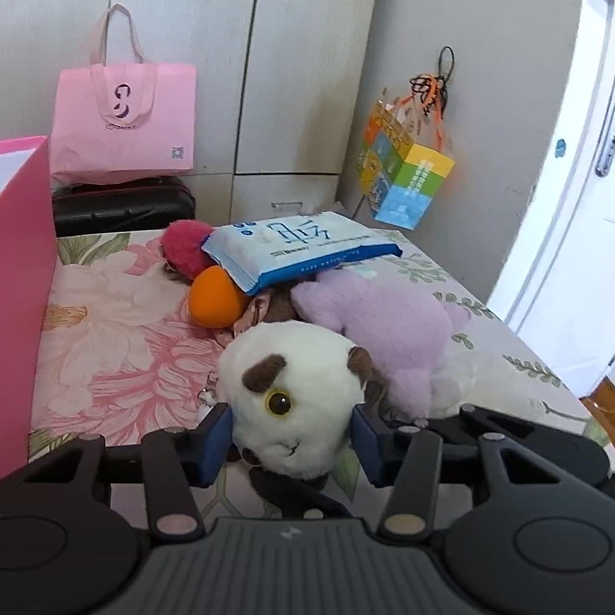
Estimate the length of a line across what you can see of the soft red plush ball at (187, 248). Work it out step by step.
True size ≈ 4.5 cm
Endpoints: (186, 219), (188, 278)
Size in the image = √((188 - 186)² + (278 - 219)²) = 59 px
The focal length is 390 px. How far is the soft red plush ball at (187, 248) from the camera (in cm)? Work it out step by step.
Depth = focal length × true size / size in the image = 390 × 4.5 / 59 = 29.7 cm
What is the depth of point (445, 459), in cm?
9.6
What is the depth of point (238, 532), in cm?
5.6
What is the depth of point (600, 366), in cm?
107.7
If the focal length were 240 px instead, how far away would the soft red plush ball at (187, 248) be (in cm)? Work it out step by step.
Depth = focal length × true size / size in the image = 240 × 4.5 / 59 = 18.3 cm
